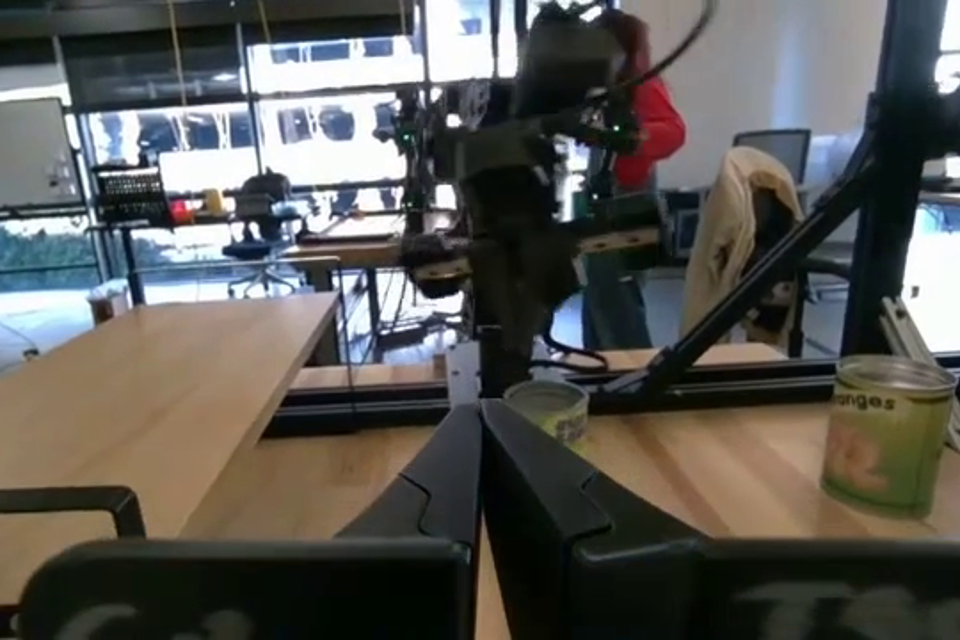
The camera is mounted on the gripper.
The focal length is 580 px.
What is the longest measurement of the can near (891, 406)? 11.0 cm
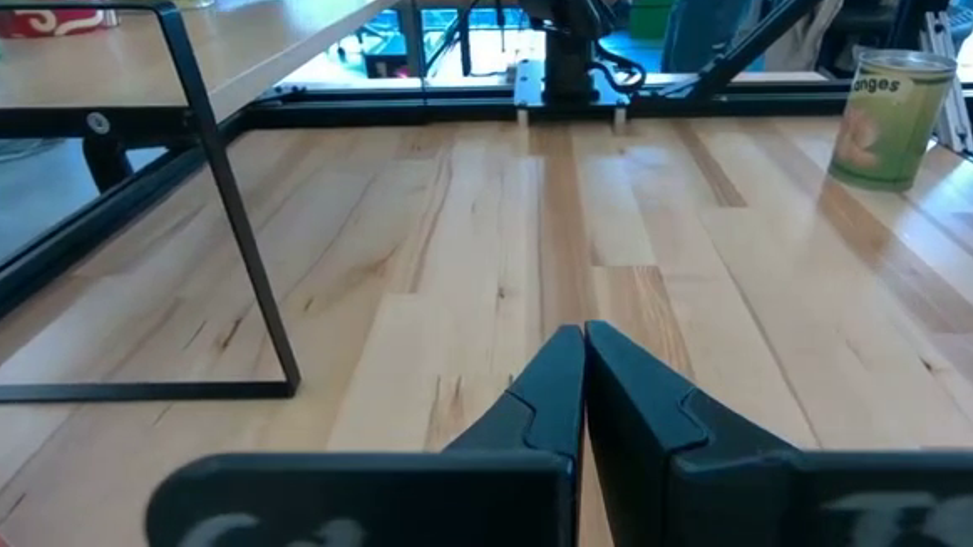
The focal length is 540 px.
What is the longest measurement of the green-labelled can near (901, 84)? 11.0 cm
